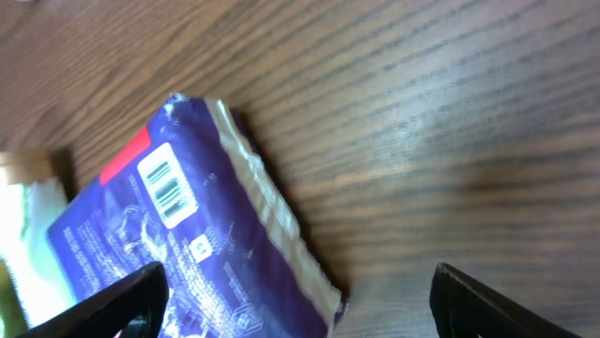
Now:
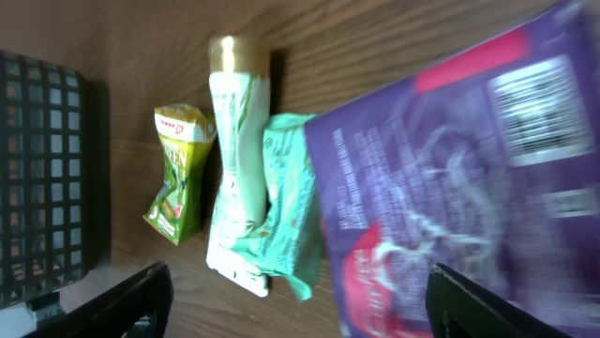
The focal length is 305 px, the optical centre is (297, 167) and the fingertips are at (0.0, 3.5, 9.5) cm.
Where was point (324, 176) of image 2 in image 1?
[71, 271]
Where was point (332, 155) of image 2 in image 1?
[70, 251]
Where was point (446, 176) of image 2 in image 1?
[140, 246]
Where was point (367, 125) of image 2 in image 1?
[83, 219]
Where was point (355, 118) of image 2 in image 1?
[75, 215]
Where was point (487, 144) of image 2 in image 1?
[150, 215]
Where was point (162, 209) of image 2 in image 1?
out of view
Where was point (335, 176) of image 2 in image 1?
[77, 270]
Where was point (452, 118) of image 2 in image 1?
[127, 200]
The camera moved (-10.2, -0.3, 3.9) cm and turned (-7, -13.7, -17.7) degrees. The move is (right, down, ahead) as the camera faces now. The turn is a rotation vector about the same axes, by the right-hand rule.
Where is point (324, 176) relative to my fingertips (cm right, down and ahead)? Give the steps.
In image 1: (71, 271)
Lens distortion: small
With the camera's turn undone = (71, 271) rotated by (7, 13.7, 17.7) degrees = (159, 169)
Shift in x = 159 - 324 = -165 px
Pixels from centre = 159 - 297 = -138 px
Depth = (focal length * move right - pixels from centre * move ahead) / shift = (305 * (-10.2) - (-138) * 3.9) / (-165) = (-3111 - (-538.2)) / (-165) = -2572.8 / (-165) = 15.6 cm
Right of the camera = (x - centre x) * depth / focal length = (324 - 297) * 15.6 / 305 = 1.4 cm
Down from the camera = (y - centre y) * depth / focal length = (176 - 167) * 15.6 / 305 = 0.5 cm
From the fingertips = (right, down, depth) - fingertips = (1.4, 0.5, 15.6) - (0.0, 3.5, 9.5) = (1.4, -3.0, 6.1) cm
Between the fingers? no
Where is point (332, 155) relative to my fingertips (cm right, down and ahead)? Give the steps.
In image 1: (70, 251)
Lens distortion: small
With the camera's turn undone = (70, 251) rotated by (7, 13.7, 17.7) degrees = (162, 152)
Shift in x = 162 - 332 = -170 px
Pixels from centre = 162 - 297 = -135 px
Depth = (focal length * move right - pixels from centre * move ahead) / shift = (305 * (-10.2) - (-135) * 3.9) / (-170) = (-3111 - (-526.5)) / (-170) = -2584.5 / (-170) = 15.2 cm
Right of the camera = (x - centre x) * depth / focal length = (332 - 297) * 15.2 / 305 = 1.7 cm
Down from the camera = (y - centre y) * depth / focal length = (155 - 167) * 15.2 / 305 = -0.6 cm
From the fingertips = (right, down, depth) - fingertips = (1.7, -0.6, 15.2) - (0.0, 3.5, 9.5) = (1.7, -4.1, 5.7) cm
Between the fingers? no
